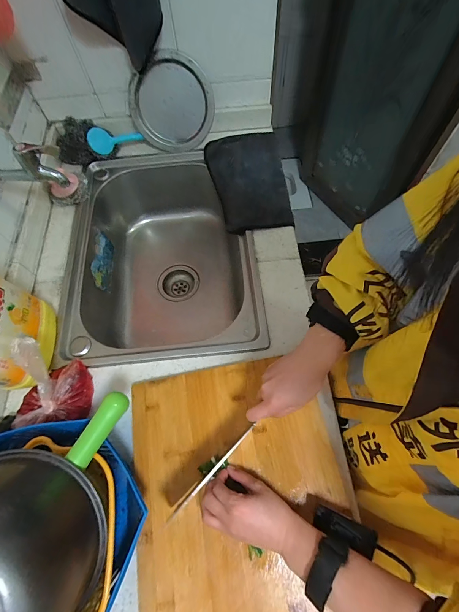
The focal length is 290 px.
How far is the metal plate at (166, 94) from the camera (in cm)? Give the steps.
Opposite edges: (171, 49), (171, 152)
True size ≈ 23.4 cm
Apparent size = 152 - 49 = 103 px
Distance = focal length × true size / apparent size = 290 × 23.4 / 103 = 65.9 cm
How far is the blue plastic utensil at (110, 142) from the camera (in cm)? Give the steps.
Opposite edges: (87, 132), (143, 140)
True size ≈ 13.4 cm
Apparent size = √((143 - 87)² + (140 - 132)²) = 57 px
Distance = focal length × true size / apparent size = 290 × 13.4 / 57 = 68.2 cm
